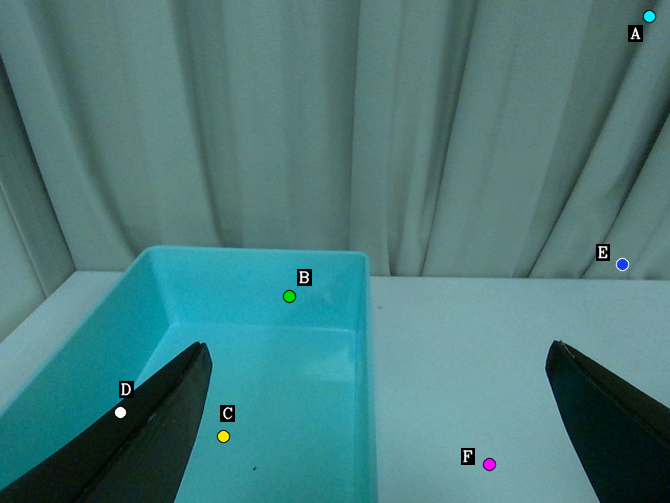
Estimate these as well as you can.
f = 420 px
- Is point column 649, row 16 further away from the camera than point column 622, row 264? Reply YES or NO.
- NO.
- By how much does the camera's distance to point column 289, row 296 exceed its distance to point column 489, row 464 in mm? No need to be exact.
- It's 118 millimetres farther away.
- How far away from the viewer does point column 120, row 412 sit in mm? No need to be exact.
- 73 millimetres or so.
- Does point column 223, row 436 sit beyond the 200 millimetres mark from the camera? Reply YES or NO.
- YES.
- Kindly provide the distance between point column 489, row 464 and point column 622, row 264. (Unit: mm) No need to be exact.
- I'd say 391 millimetres.
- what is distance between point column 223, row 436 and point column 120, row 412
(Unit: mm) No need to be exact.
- It's about 331 millimetres.
